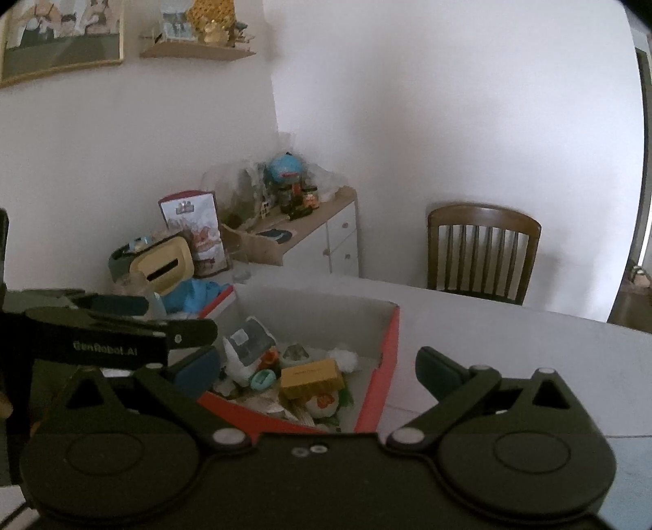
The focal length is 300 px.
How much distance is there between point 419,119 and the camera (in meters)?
0.979

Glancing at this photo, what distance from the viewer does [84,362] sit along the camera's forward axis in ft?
0.359

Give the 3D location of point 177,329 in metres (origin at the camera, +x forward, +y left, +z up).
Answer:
(0.165, 0.086, -0.030)

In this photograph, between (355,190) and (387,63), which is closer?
(387,63)

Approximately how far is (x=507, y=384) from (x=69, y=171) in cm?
85.4

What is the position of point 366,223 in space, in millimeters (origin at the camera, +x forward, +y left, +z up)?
(1284, -198, 240)

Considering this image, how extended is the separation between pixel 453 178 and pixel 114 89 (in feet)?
3.831

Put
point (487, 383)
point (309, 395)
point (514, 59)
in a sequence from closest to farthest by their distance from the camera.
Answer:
point (487, 383), point (309, 395), point (514, 59)

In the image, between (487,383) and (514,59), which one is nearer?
(487,383)

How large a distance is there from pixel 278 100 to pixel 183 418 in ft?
4.555

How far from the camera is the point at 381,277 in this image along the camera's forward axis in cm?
137.5

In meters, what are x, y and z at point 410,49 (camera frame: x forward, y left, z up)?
(0.849, -0.330, 0.846)

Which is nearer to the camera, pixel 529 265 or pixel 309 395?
pixel 309 395

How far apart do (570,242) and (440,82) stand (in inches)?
31.30

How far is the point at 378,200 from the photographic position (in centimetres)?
121.2

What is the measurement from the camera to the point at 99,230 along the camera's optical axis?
0.628 meters

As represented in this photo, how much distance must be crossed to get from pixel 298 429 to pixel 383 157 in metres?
1.096

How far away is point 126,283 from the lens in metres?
0.397

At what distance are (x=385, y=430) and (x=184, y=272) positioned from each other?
590mm

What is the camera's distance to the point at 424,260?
1.243m

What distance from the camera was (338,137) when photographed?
1.153 metres

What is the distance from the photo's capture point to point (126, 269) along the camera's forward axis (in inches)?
22.90

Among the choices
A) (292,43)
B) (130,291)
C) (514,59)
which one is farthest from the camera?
(292,43)
